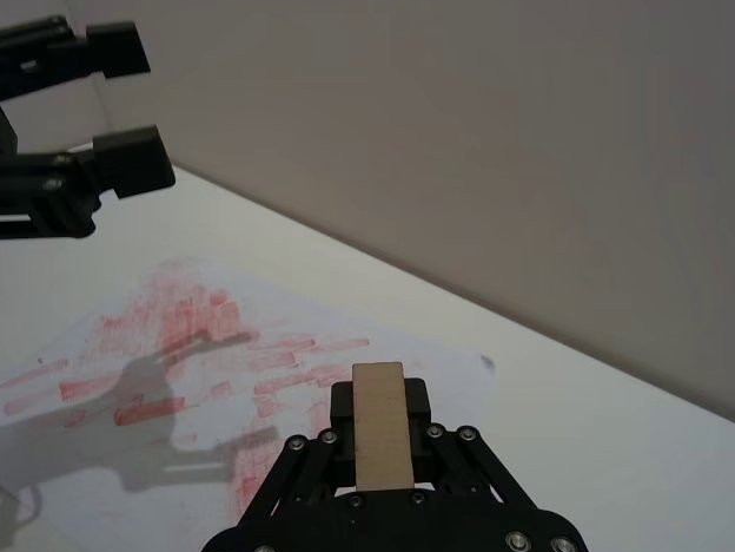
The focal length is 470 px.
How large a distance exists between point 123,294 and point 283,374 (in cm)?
17.1

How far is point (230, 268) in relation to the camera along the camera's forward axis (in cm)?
39.3

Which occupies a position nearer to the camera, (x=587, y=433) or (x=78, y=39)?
(x=78, y=39)

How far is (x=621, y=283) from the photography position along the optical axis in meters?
0.28

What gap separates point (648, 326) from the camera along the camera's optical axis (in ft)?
0.92

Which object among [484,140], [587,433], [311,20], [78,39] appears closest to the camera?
[78,39]

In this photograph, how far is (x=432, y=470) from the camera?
0.469 ft

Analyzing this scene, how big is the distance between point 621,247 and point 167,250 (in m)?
0.36

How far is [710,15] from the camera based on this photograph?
19.8 cm

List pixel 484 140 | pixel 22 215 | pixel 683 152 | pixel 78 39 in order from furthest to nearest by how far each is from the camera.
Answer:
pixel 484 140, pixel 683 152, pixel 78 39, pixel 22 215

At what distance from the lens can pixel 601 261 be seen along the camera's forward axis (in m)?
0.28

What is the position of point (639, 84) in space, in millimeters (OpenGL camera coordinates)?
(133, 94, -226)

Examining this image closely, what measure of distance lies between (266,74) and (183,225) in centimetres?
16.1

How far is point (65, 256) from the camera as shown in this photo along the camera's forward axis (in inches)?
16.71

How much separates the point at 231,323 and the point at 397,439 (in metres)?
0.23

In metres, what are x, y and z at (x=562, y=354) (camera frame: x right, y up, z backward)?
(0.130, -0.052, -0.309)

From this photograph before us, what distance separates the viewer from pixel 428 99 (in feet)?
1.01

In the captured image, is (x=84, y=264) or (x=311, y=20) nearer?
(x=311, y=20)

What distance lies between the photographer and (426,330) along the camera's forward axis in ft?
1.08

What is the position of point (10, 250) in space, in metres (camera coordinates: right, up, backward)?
(-0.345, 0.024, -0.442)

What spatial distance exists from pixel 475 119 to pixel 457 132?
16 millimetres

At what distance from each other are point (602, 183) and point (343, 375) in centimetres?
19.3
